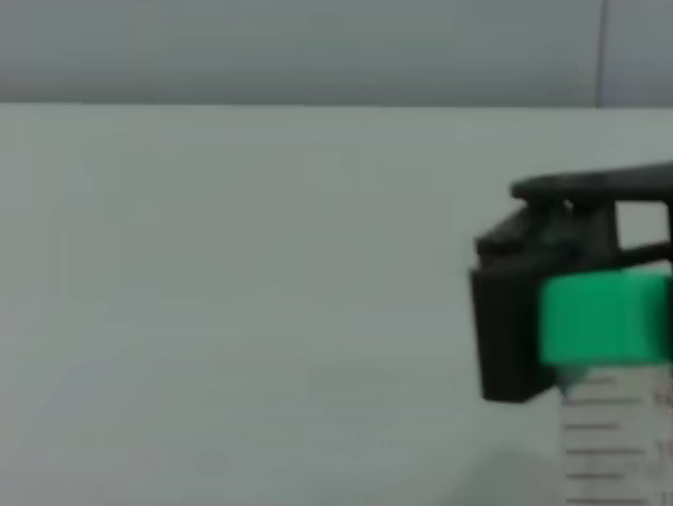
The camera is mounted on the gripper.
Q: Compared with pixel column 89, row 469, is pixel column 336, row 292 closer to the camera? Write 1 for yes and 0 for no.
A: 0
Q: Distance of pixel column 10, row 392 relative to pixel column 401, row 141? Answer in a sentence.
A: A string stretched from pixel column 401, row 141 to pixel column 10, row 392 would measure 0.277 meters.
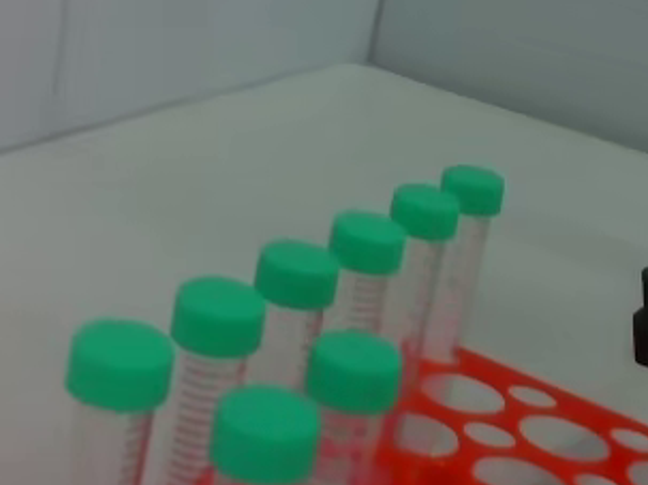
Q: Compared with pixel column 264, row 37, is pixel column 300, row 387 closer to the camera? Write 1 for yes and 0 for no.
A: 1
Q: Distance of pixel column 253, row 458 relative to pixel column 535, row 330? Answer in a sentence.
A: A string stretched from pixel column 535, row 330 to pixel column 253, row 458 would measure 0.378 meters.
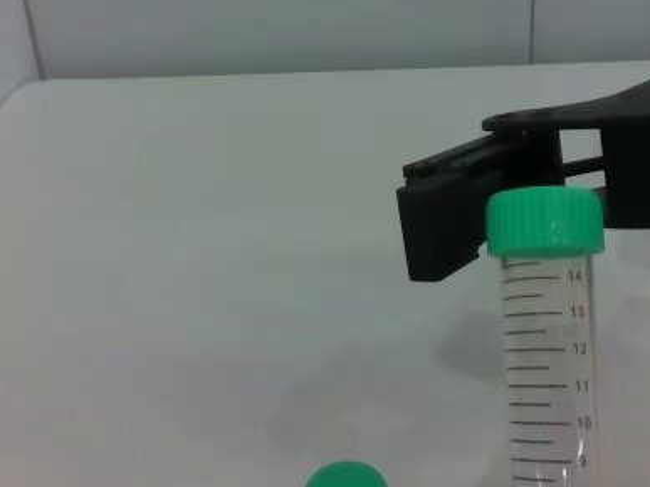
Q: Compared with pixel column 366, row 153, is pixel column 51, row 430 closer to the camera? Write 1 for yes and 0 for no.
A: 1
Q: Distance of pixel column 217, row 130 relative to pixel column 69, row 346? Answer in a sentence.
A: A string stretched from pixel column 69, row 346 to pixel column 217, row 130 would measure 0.238 meters.
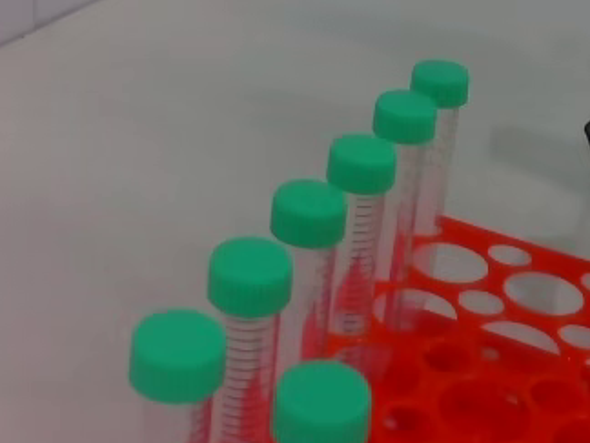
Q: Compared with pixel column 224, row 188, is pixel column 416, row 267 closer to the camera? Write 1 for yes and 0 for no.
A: 1
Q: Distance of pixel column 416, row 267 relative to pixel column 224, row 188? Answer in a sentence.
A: A string stretched from pixel column 224, row 188 to pixel column 416, row 267 would measure 0.165 meters.
